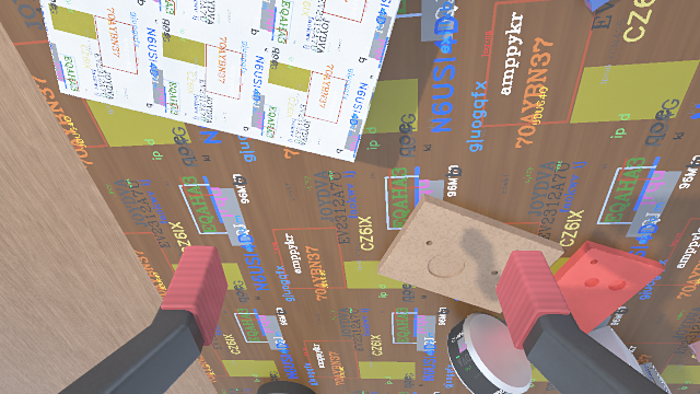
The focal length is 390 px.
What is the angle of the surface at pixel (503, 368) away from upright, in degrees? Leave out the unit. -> 0
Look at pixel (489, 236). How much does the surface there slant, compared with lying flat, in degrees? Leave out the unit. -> 0
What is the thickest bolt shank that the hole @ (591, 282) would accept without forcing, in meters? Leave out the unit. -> 0.013
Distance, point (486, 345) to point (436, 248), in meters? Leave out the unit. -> 0.117
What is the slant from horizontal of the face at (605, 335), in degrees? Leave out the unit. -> 89
